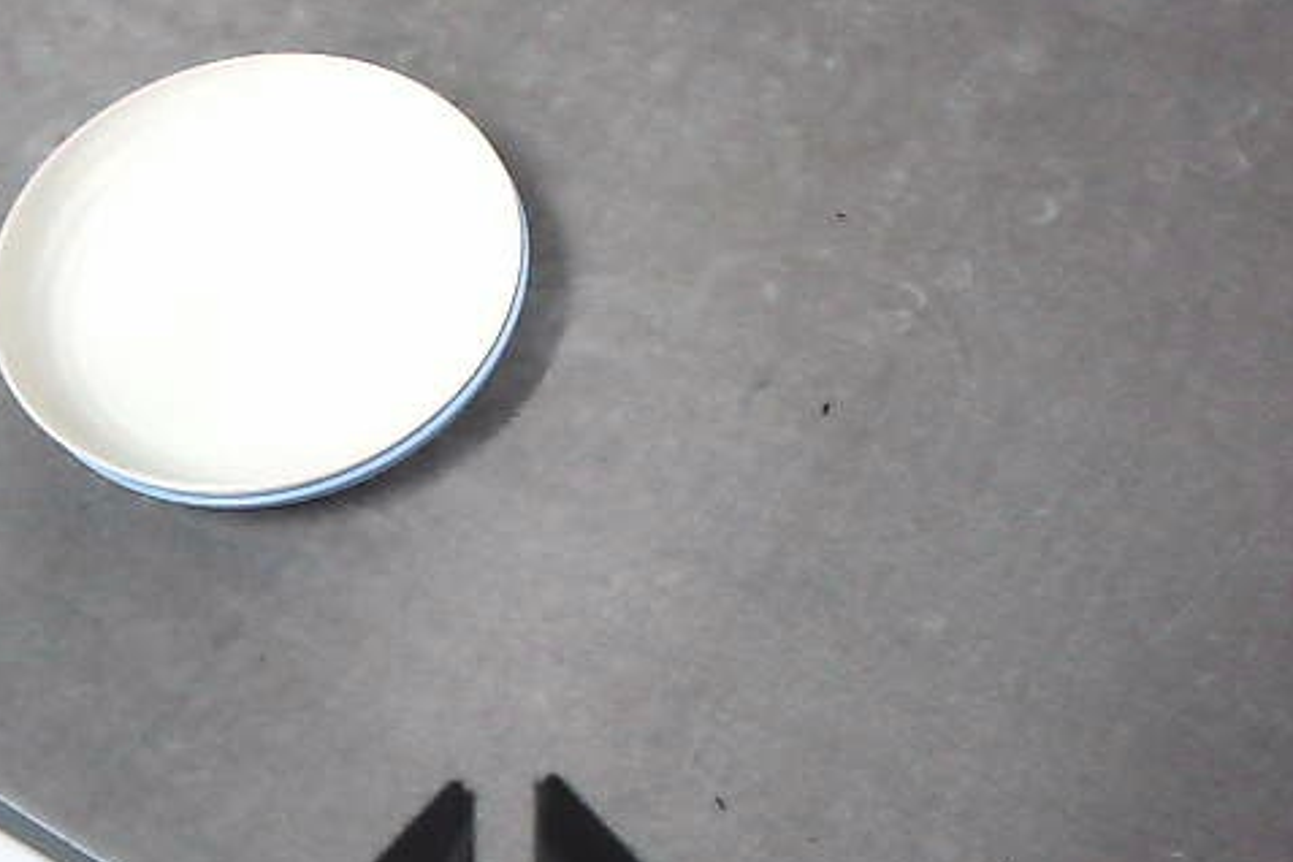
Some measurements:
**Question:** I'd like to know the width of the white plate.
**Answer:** 7.8 inches

